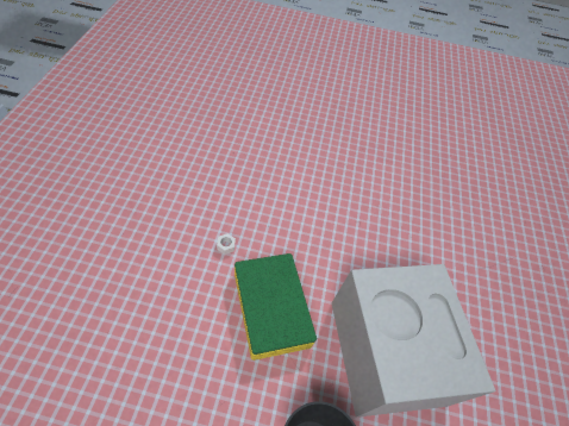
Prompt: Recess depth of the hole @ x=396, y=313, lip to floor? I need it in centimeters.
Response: Around 0.5 cm.

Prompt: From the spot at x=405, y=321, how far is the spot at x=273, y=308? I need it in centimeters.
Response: Around 11.9 cm.

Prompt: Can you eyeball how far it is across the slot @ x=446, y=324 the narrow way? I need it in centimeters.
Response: Around 1.8 cm.

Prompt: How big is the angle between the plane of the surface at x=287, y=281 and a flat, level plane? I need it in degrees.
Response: Around 0 degrees.

